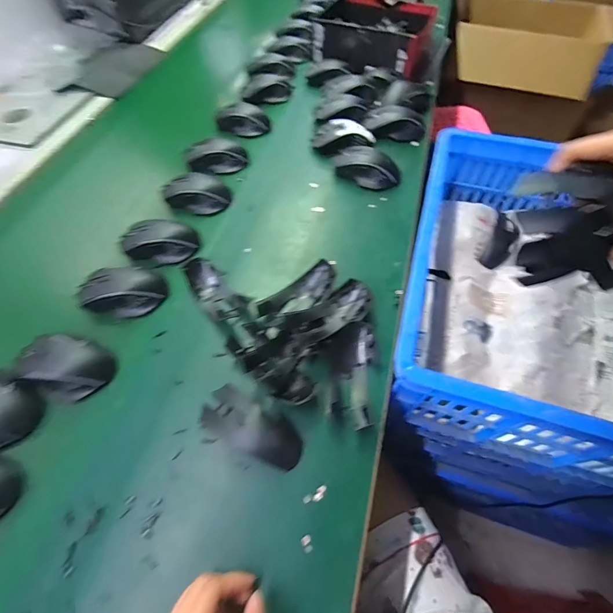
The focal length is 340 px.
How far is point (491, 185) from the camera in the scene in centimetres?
60.9

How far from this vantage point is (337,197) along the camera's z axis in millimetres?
560

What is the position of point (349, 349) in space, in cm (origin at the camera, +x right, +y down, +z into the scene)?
(5.3, 5.3, 41.8)

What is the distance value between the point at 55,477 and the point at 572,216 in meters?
0.539

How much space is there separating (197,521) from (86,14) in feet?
3.728

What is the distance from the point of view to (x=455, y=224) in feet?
1.939

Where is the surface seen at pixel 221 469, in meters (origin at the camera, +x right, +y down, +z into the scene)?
(-0.087, 0.167, 0.346)

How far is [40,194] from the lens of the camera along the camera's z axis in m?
0.642

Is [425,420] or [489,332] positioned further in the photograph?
[489,332]

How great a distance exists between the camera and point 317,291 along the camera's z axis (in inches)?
17.36

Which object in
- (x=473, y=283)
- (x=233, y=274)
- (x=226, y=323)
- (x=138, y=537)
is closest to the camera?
(x=138, y=537)

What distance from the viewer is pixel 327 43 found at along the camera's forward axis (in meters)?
0.761

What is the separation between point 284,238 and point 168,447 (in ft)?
1.076

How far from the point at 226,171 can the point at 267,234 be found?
18.4 centimetres

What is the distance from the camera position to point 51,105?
28.33 inches

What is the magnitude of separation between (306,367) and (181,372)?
5.90 inches

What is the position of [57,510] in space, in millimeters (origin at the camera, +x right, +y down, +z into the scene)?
(-248, 202, 335)

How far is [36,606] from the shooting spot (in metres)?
0.293

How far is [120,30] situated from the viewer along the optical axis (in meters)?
0.862

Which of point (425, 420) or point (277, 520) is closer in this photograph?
point (277, 520)

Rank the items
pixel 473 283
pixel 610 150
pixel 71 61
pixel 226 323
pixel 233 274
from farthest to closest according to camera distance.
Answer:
pixel 71 61 > pixel 473 283 > pixel 233 274 > pixel 226 323 > pixel 610 150

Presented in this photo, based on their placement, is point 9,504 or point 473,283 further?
point 473,283

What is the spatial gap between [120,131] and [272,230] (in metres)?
0.524
